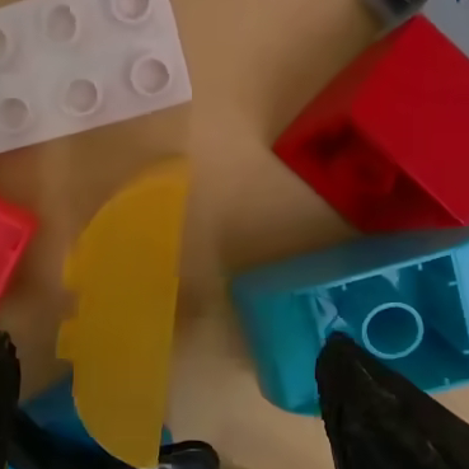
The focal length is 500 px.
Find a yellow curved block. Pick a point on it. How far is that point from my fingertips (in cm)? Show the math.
Where the fingertips would meet: pixel (164, 360), depth ≈ 9.5 cm
Yellow curved block: pixel (132, 304), depth ≈ 10.2 cm
Ahead = object depth − fingertip depth = 10.2 − 9.5 = 0.7 cm
Right of the fingertips ≈ -0.7 cm
Down from the fingertips ≈ -0.9 cm
Total distance = √(ahead² + right² + down²) = √(0.7² + (-0.7)² + (-0.9)²) = 1.3 cm
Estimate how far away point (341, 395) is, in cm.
8.3
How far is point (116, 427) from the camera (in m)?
0.106
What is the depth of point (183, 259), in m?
0.132
